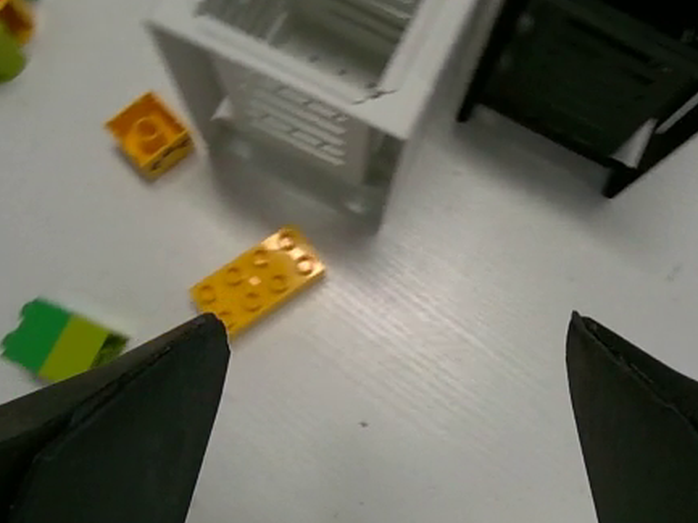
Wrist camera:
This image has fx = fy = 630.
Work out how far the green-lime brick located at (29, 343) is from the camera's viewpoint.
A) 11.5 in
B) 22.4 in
A

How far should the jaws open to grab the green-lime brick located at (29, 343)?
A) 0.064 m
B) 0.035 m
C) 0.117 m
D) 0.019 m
D

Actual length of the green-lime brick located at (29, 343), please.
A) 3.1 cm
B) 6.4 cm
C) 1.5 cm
A

